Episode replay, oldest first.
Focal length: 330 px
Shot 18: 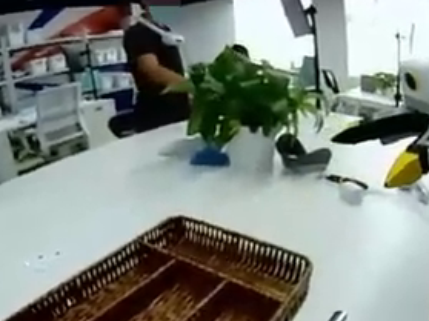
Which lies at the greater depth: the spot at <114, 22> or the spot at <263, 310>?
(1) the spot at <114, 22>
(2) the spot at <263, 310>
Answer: 1
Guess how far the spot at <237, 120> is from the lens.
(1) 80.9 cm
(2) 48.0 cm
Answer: 1
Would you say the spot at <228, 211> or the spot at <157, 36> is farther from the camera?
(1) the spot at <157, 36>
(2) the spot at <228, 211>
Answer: 1
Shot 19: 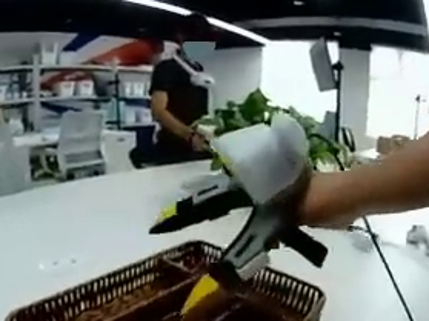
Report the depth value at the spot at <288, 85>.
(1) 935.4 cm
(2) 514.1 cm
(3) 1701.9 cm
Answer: 2
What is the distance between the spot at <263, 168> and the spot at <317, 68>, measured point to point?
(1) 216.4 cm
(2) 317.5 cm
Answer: 1
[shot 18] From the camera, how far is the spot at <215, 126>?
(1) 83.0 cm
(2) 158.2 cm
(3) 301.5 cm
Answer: 1
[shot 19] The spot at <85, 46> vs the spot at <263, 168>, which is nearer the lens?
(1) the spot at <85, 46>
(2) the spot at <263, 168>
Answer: 2
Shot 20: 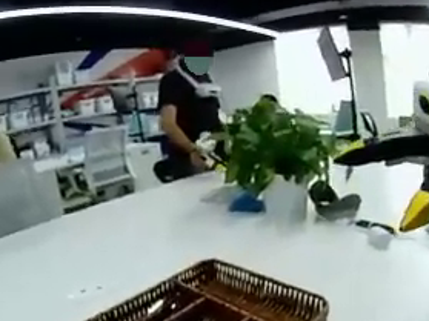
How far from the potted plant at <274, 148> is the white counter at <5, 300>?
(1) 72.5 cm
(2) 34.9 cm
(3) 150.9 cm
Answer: 1
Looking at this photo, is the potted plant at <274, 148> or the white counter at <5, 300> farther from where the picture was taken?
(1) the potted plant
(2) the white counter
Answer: 1
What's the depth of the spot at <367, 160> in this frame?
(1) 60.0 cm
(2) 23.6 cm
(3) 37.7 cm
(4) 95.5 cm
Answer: 3
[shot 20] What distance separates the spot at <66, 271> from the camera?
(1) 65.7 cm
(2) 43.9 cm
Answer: 1
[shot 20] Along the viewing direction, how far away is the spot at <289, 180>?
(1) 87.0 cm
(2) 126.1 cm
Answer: 1
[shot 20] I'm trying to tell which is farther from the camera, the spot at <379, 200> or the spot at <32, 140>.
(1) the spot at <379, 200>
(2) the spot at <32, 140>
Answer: 2
